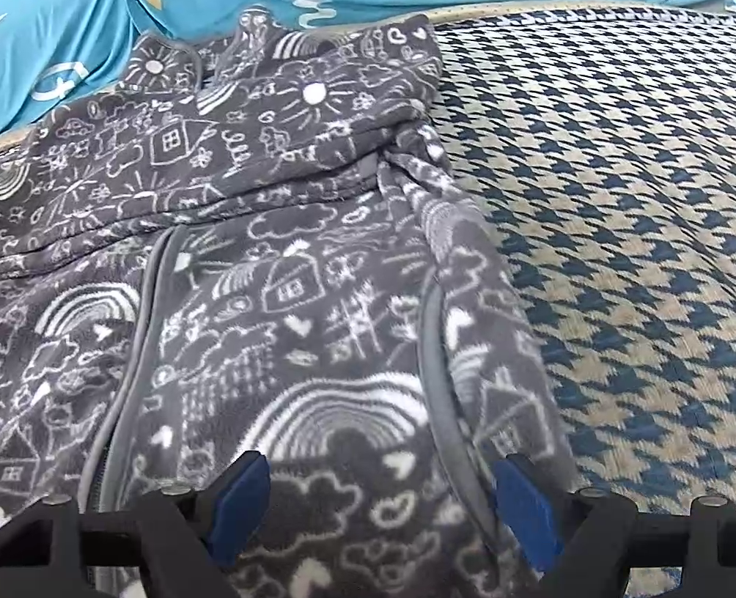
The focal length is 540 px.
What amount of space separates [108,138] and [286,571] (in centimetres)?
34.8

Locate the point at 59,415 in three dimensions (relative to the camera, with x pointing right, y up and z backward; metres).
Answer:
(-0.140, -0.051, -0.216)

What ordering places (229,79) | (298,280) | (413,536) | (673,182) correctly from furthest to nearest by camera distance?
(229,79)
(673,182)
(298,280)
(413,536)

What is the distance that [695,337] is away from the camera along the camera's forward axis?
211 millimetres

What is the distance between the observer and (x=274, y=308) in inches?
9.67

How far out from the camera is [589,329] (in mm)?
224

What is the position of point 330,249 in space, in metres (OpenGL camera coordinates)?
(-0.017, 0.023, -0.257)

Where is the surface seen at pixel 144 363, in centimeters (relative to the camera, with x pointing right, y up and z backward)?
(-10.4, -2.9, -23.9)

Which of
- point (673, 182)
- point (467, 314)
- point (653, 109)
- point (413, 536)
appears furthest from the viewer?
point (653, 109)

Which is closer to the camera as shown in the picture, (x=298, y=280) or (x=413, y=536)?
(x=413, y=536)

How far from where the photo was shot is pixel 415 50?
37.4 centimetres

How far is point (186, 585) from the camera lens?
0.06 meters

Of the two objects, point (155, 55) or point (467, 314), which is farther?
point (155, 55)

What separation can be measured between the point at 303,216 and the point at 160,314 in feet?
0.32

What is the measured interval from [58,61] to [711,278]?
2.014 feet

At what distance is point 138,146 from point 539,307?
284 millimetres

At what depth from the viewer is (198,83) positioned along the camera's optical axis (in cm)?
43.3

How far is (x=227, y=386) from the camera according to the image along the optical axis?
0.683ft

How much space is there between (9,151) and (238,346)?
1.533 ft

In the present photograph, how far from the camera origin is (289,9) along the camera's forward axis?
19.29 inches

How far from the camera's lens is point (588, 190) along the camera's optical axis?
0.976ft

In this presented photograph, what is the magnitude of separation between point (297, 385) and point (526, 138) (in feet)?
0.76

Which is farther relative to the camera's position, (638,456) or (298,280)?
(298,280)
